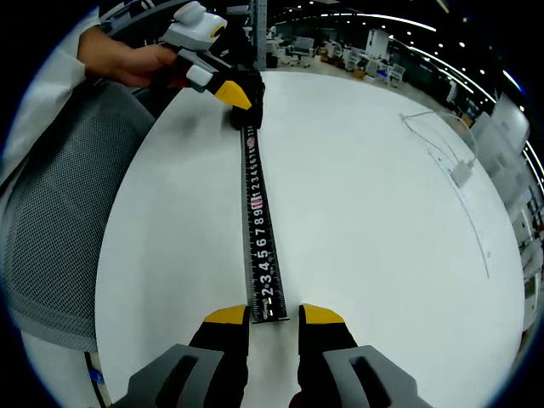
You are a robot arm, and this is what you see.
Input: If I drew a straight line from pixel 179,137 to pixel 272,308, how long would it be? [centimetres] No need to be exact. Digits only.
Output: 26
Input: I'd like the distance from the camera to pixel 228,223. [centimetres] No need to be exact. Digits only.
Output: 16
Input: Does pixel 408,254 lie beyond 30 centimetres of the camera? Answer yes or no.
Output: no
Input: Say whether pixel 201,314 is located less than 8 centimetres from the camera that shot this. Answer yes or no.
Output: no
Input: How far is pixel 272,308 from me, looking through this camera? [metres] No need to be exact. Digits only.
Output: 0.12
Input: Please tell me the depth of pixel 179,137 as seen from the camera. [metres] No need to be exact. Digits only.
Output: 0.23
